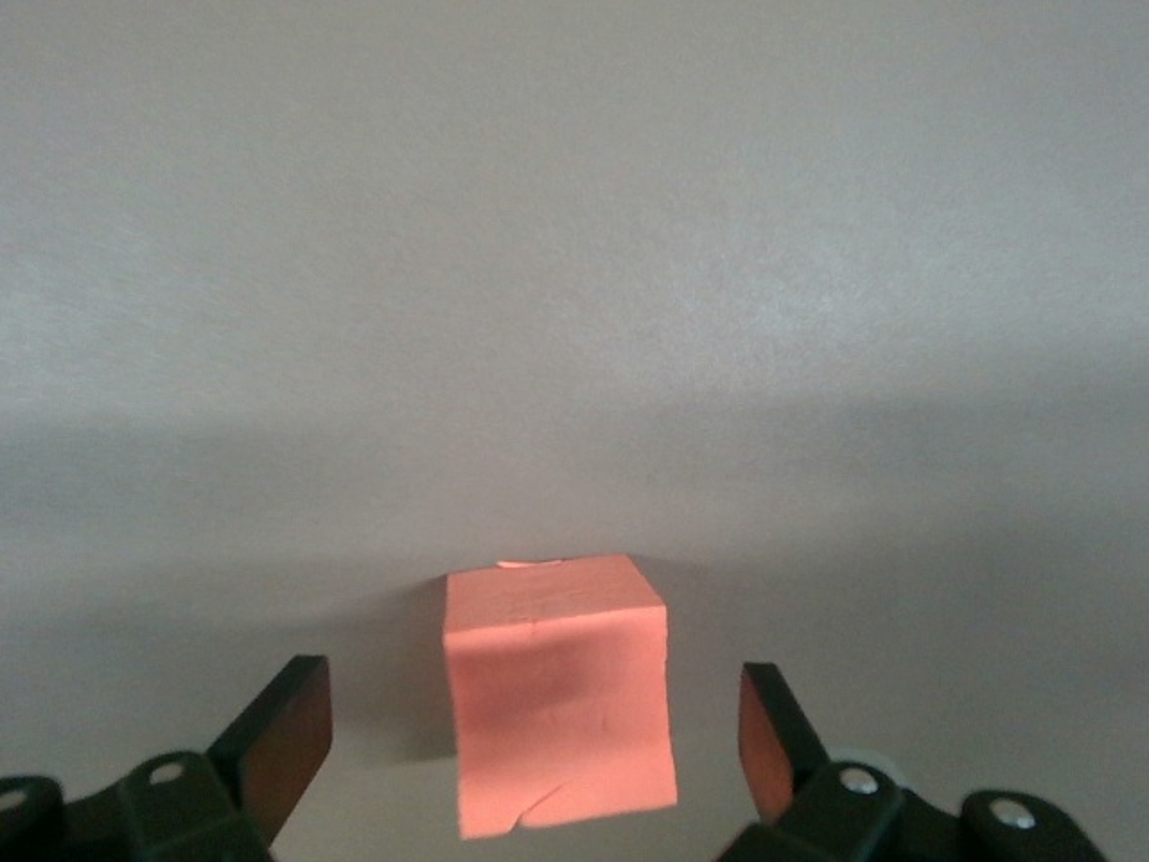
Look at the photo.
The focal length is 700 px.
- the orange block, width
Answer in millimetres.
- 58 millimetres.
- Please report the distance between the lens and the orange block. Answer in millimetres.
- 185 millimetres.
